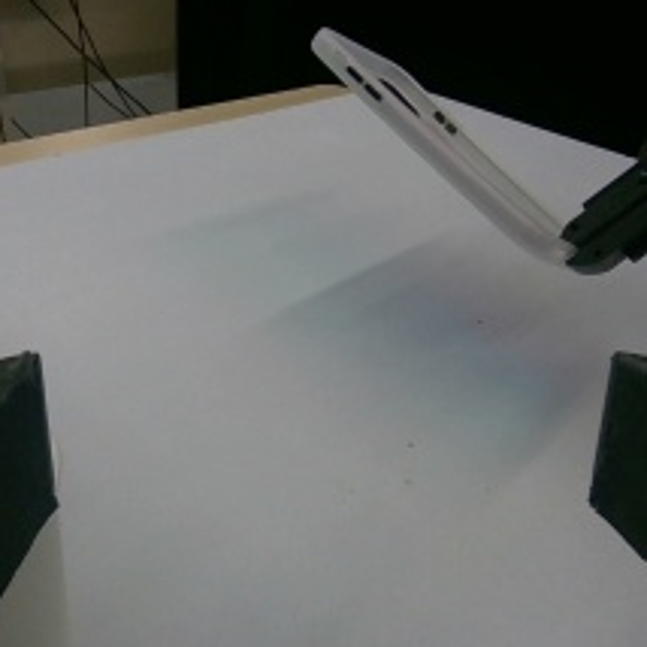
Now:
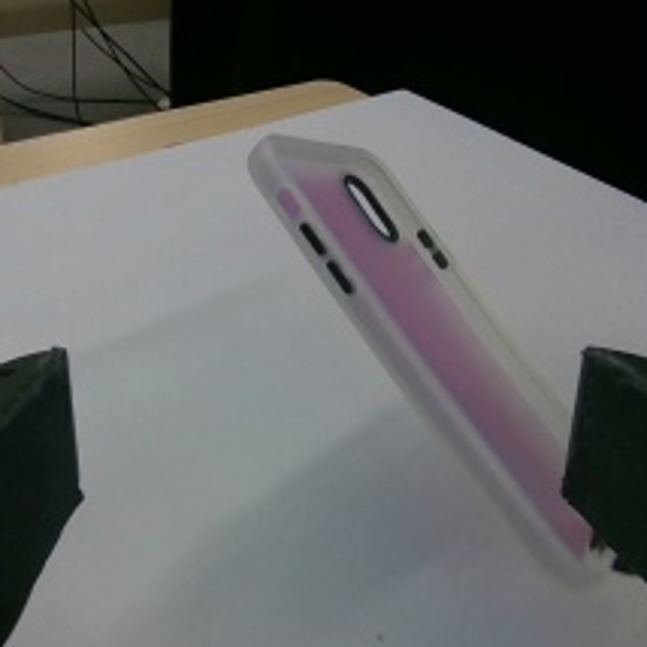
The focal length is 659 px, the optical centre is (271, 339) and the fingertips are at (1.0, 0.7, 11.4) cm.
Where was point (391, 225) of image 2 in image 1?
[414, 109]
